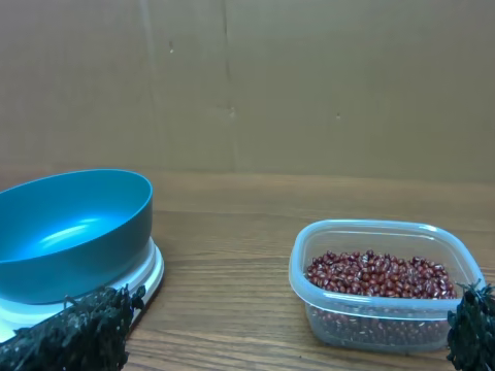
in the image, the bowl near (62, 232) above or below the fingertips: Above
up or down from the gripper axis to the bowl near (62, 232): Down
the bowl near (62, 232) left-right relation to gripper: Left
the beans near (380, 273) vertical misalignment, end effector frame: Down: 14 cm
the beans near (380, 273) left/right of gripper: Right
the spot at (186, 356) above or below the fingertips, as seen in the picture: Below
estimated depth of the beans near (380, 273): 31 cm
